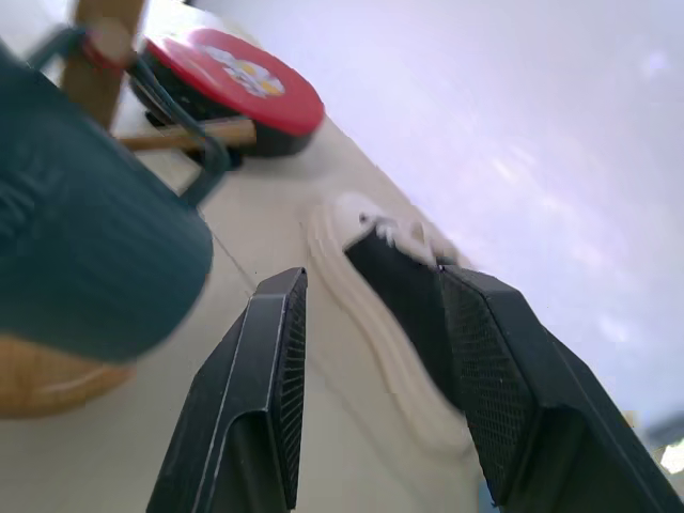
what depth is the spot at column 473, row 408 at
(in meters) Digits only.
0.080
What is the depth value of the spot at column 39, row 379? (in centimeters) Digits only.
19.1
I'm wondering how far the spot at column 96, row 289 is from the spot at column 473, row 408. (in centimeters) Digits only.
11.1
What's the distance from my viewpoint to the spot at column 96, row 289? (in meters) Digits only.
0.127
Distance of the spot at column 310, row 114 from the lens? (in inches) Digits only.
17.4
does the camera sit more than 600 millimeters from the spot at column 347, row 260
No.
